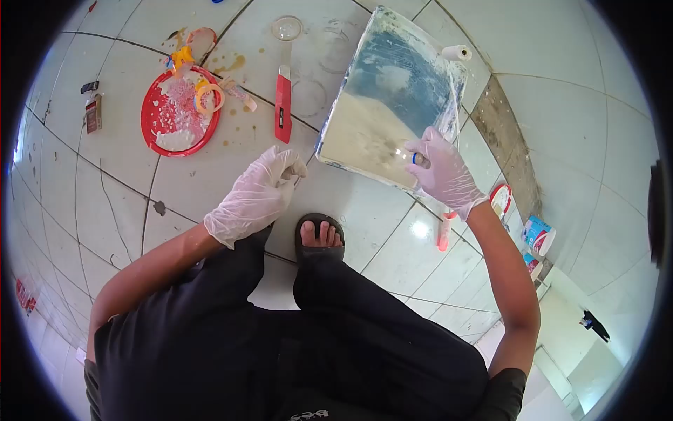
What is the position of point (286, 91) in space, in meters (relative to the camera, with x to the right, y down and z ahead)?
(-0.092, -0.226, 0.341)

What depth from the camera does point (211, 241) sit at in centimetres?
21.0

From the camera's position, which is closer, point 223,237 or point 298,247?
point 223,237

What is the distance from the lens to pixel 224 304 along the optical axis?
0.26 metres

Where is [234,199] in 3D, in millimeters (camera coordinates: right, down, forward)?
(-119, -18, 233)

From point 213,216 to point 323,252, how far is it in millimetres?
287

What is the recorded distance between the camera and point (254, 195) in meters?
0.23

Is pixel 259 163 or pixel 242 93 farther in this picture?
pixel 242 93

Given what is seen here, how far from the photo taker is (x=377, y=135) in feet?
1.39

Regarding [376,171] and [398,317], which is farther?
[376,171]

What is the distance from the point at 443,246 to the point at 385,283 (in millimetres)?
229

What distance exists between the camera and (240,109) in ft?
1.14

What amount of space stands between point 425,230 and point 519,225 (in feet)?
2.49

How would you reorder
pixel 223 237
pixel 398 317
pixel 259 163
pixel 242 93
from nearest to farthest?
pixel 223 237 < pixel 259 163 < pixel 398 317 < pixel 242 93

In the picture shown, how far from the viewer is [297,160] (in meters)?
0.29

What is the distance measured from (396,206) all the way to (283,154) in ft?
1.19

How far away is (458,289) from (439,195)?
2.734 ft

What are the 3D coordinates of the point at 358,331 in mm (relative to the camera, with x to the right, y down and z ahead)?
(34, 181, 299)

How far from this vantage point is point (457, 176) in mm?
276

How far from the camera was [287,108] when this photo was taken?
14.13 inches

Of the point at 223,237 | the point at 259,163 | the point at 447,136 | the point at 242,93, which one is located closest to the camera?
the point at 223,237

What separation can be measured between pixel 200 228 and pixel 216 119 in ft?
0.78

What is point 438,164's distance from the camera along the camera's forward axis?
0.28 m
